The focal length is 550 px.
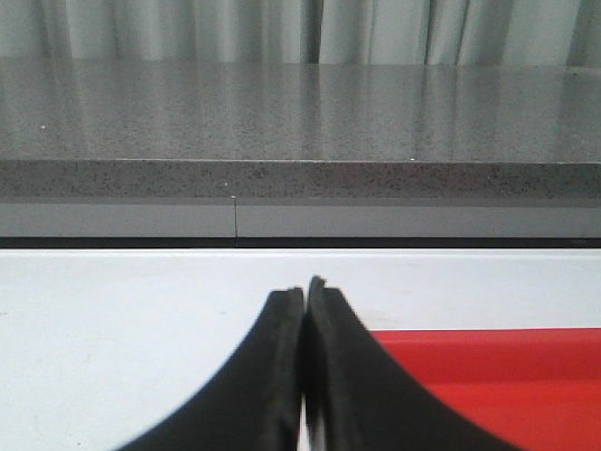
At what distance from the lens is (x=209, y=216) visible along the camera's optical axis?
565 millimetres

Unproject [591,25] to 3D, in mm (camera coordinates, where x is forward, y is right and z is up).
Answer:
(1117, 599, 413)

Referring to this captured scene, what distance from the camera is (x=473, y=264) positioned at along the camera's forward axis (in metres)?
0.547

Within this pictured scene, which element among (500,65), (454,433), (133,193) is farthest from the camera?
(500,65)

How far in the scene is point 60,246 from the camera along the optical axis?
1.898 feet

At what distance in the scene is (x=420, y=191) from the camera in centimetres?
54.7

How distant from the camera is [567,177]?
0.536m

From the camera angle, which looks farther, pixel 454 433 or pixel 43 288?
pixel 43 288

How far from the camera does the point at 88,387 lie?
389 millimetres

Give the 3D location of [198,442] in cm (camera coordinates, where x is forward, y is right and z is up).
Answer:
(6.7, -1.2, -2.6)

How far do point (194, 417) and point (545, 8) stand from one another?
1206 mm

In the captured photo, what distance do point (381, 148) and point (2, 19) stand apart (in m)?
0.871

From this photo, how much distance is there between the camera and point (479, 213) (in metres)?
0.563

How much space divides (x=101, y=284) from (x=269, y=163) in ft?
0.626

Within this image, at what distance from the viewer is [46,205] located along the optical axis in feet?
1.818

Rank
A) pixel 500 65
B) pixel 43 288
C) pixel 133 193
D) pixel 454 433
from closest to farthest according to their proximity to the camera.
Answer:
pixel 454 433, pixel 43 288, pixel 133 193, pixel 500 65

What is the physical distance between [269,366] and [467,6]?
110.9 centimetres

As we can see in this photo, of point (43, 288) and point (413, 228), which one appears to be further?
point (413, 228)

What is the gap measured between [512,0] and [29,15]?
3.134ft

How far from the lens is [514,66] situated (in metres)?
1.042

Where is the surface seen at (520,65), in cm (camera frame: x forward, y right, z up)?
(111.6, 45.3, 32.9)

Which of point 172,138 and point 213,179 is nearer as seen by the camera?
point 213,179

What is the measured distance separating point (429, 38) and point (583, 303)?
2.424 feet
